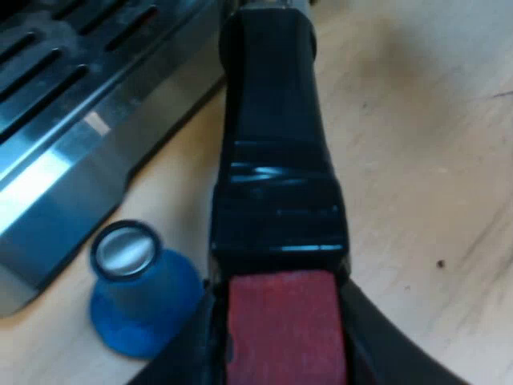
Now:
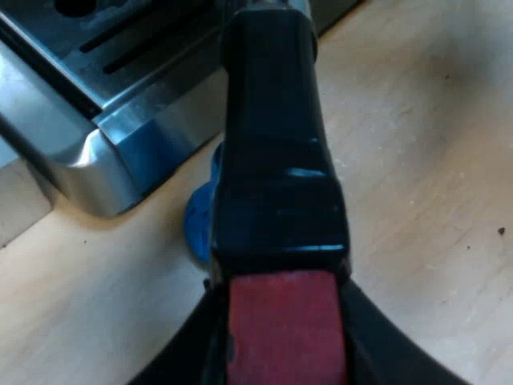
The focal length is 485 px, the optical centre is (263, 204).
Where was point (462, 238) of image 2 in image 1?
[400, 277]
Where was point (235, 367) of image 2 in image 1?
on the gripper
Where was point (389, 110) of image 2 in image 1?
hidden
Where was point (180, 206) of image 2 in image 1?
[89, 291]
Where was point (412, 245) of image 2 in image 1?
hidden
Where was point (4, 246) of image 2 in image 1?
out of view
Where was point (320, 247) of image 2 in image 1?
on the gripper
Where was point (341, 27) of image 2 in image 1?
hidden
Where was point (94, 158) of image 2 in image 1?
out of view
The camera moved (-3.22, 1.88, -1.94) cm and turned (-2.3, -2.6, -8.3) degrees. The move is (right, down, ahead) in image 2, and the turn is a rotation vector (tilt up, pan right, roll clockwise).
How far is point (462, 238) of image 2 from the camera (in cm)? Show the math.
Match in image 1: (400, 277)
Lens distortion: small
Without the rotation = (400, 277) rotated by (2.3, 2.6, 8.3) degrees = (412, 279)
Shift in x = 412 - 462 = -50 px
Pixels from centre = 412 - 263 = 149 px
Depth = (focal length * move right - pixels from centre * move ahead) / shift = (485 * (-3.22) - 149 * (-1.94)) / (-50) = (-1561.7 - (-289.06)) / (-50) = -1272.64 / (-50) = 25.5 cm
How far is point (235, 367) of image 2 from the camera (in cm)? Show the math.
Match in image 1: it moves with the camera, so can't triangulate
Depth by eye ≈ 7.8 cm
